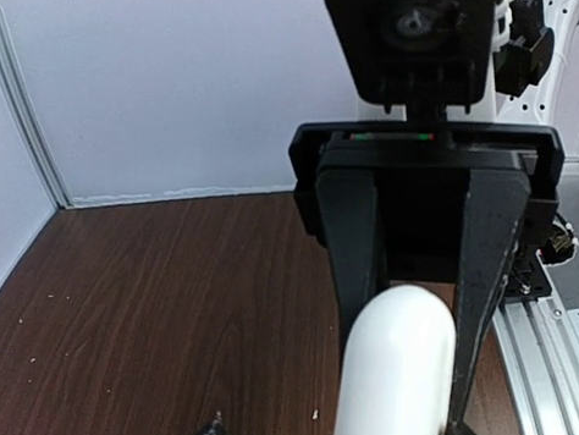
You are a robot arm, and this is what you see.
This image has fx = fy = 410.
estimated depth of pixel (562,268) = 42.2 cm
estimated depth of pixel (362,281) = 11.4 cm
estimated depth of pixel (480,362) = 35.2 cm
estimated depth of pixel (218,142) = 66.8 cm
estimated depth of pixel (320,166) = 13.6 cm
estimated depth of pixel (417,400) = 7.9 cm
